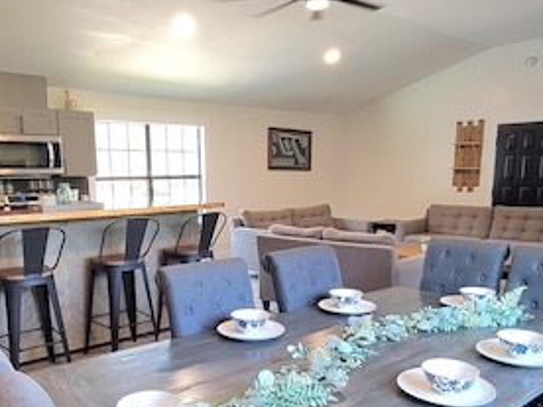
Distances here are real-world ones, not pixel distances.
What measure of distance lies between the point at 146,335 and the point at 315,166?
18.0 feet

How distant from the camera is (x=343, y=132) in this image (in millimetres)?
9336

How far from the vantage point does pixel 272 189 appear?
8.19 meters

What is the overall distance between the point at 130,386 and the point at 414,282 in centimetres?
359

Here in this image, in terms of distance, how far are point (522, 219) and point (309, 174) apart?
345cm

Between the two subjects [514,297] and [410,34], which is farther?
[410,34]

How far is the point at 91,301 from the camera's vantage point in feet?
12.0

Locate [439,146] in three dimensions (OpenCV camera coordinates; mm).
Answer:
(2590, -806, 8217)

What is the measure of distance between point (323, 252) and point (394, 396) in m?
1.20

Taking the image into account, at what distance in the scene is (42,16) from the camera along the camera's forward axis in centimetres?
440

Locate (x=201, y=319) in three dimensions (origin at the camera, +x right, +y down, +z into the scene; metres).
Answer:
(-0.29, 0.48, 1.95)

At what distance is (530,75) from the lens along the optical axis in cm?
739

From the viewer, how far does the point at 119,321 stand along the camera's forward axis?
12.1ft

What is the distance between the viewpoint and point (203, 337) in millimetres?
1820

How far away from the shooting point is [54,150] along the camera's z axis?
5.31 metres

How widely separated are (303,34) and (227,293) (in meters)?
4.40

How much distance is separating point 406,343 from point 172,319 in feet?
2.84

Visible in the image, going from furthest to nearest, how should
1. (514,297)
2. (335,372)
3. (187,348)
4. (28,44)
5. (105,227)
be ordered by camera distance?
(28,44), (105,227), (514,297), (187,348), (335,372)

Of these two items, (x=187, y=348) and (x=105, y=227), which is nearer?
(x=187, y=348)

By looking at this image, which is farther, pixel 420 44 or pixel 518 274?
pixel 420 44

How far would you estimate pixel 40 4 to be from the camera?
4236 mm

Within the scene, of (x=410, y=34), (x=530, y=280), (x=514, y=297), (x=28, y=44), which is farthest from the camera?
(x=410, y=34)

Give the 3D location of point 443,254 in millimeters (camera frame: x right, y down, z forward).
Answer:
(911, 299, 2743)
